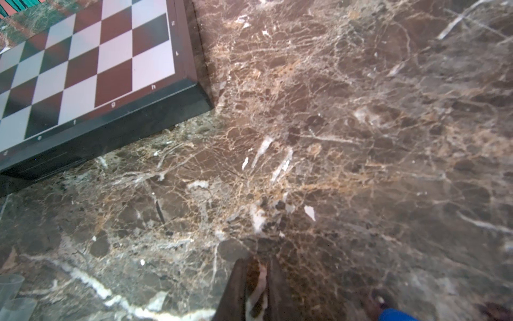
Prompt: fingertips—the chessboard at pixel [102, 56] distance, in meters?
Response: Close to 0.189 meters.

